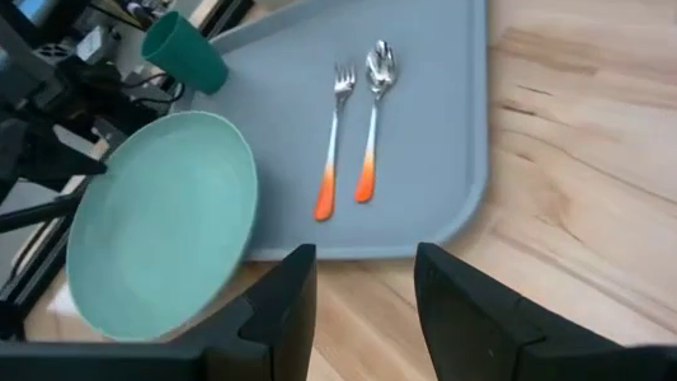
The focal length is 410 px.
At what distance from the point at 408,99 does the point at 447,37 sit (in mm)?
76

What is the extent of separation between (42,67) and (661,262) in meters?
0.622

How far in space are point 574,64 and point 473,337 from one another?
0.330m

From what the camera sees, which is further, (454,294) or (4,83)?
(4,83)

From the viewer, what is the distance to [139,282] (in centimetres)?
44.7

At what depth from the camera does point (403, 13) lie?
466mm

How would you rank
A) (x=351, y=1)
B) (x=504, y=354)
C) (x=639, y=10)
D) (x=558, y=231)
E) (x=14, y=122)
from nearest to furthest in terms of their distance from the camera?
(x=504, y=354), (x=558, y=231), (x=639, y=10), (x=14, y=122), (x=351, y=1)

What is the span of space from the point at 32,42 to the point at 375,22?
42.4 cm

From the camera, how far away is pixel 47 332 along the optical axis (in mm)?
586

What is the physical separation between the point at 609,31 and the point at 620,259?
0.184m

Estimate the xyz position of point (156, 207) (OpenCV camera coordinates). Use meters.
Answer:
(-0.215, 0.020, 0.483)

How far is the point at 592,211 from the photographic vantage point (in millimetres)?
278

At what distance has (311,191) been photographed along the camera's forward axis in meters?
0.421

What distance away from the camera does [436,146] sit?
0.364 meters

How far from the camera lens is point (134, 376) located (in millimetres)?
35

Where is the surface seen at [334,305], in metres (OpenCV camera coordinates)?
(-0.003, 0.098, 0.353)

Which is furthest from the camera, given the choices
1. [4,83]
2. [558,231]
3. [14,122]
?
[4,83]

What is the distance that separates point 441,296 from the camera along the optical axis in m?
0.085

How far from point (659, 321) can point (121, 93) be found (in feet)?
2.157

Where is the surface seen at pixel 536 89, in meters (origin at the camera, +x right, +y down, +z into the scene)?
(0.161, -0.082, 0.338)

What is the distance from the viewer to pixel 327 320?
13.79 inches

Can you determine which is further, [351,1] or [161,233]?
[351,1]

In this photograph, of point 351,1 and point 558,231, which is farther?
point 351,1
